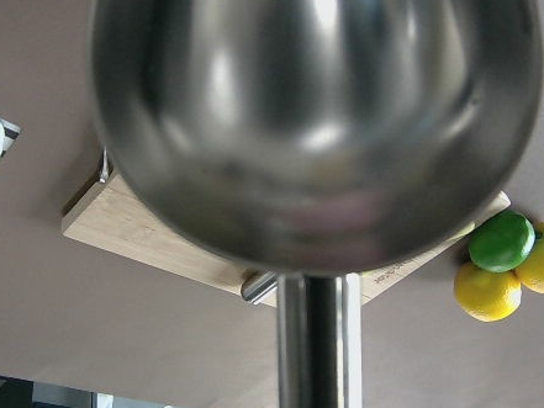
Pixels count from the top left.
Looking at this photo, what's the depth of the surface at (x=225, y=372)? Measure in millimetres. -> 710 mm
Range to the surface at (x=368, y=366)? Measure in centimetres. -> 78.6 cm
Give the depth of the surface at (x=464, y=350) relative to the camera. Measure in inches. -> 31.8 in
